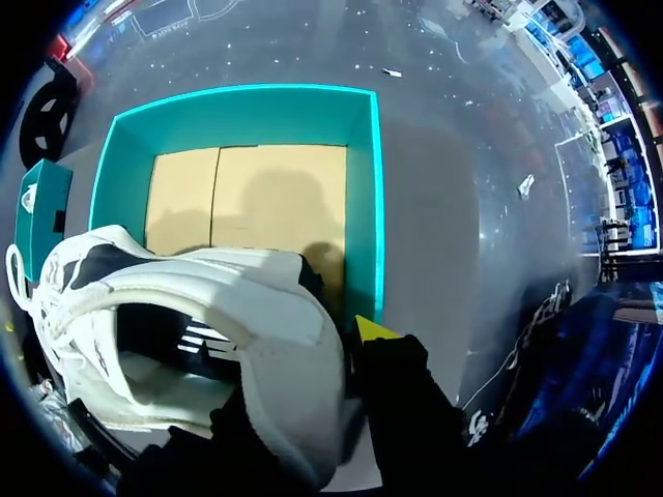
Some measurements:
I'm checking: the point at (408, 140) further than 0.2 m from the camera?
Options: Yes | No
Yes
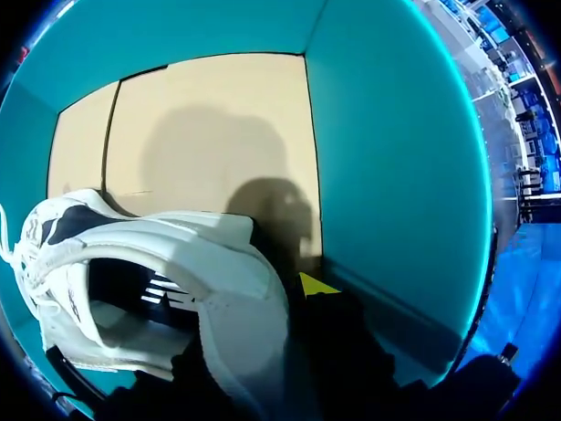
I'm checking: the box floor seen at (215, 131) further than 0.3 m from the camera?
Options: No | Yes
No
